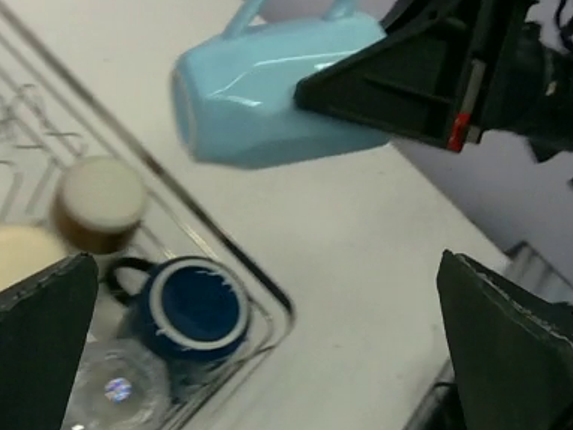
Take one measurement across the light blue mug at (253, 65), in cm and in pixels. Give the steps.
Actual size ≈ 10.6 cm
Edges: (172, 80), (371, 44)
Apparent size = sqrt((371 - 172)^2 + (80 - 44)^2) = 202 px
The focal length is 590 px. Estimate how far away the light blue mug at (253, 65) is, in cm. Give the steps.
Distance from the camera = focal length * actual size / apparent size = 590 * 10.6 / 202 = 31.0 cm
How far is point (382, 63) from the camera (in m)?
0.30
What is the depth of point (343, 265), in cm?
65.7
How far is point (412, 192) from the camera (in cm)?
80.0
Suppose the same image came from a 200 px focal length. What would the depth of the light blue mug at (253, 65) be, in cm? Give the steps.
Distance from the camera = focal length * actual size / apparent size = 200 * 10.6 / 202 = 10.5 cm
